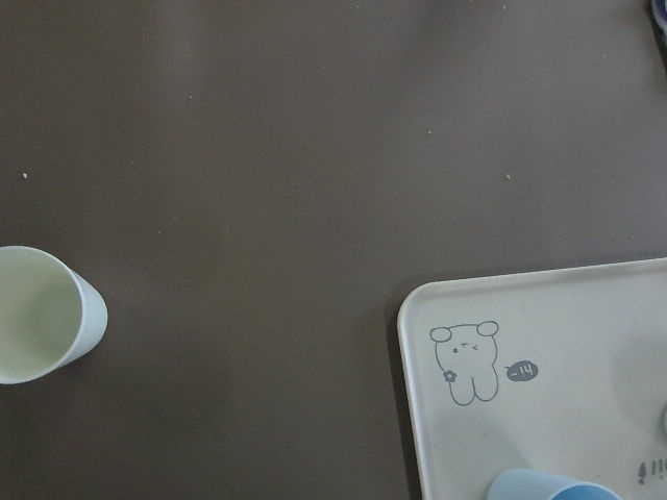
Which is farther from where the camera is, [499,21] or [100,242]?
[499,21]

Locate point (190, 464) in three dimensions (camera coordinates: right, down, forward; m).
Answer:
(-0.103, 0.152, 0.348)

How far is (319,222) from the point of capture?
0.396 meters

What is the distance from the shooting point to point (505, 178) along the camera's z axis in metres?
0.432

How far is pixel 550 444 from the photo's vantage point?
39.4cm

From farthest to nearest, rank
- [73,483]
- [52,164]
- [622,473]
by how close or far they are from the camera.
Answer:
[622,473]
[52,164]
[73,483]

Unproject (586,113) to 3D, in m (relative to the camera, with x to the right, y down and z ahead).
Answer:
(0.239, -0.133, 0.459)

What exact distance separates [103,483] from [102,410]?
0.162 feet

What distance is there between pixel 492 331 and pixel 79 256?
0.330 metres

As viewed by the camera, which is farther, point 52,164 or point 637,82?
point 637,82

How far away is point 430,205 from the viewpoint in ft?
1.363

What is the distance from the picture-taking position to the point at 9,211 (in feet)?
1.175

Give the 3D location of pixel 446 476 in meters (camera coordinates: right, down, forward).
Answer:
(0.087, 0.174, 0.376)

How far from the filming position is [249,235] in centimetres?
38.4

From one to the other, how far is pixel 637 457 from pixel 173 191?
440 millimetres

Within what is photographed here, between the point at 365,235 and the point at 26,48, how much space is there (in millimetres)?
308

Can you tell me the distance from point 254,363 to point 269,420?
0.143ft

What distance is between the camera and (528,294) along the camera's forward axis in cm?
41.4

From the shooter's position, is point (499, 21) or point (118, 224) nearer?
point (118, 224)

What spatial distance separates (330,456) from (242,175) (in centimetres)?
22.9

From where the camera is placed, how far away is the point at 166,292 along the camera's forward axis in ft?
1.202

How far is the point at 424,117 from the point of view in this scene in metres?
0.429

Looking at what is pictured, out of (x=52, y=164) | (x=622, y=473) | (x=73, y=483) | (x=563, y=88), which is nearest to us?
(x=73, y=483)
